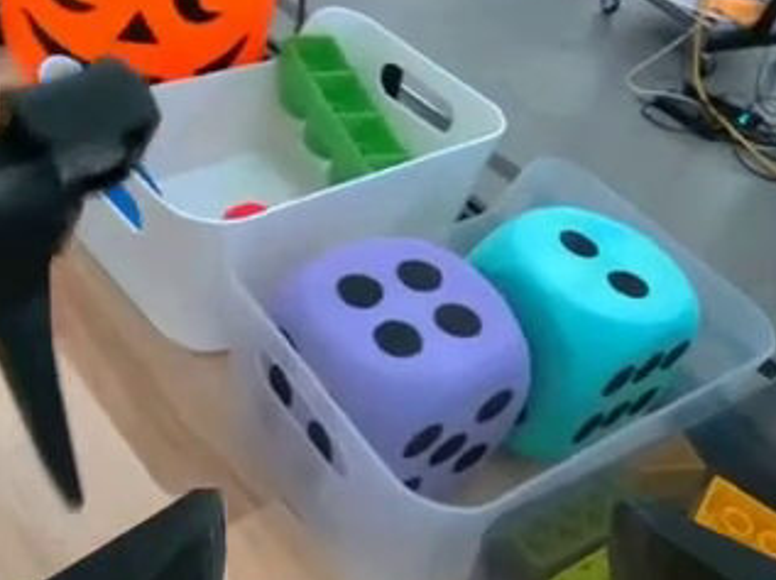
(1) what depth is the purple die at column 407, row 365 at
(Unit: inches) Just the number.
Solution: 10.4
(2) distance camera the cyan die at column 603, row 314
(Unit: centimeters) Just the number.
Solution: 29.9
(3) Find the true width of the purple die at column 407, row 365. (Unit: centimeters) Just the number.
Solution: 9.8
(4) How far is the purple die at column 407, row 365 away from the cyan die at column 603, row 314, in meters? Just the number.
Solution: 0.086
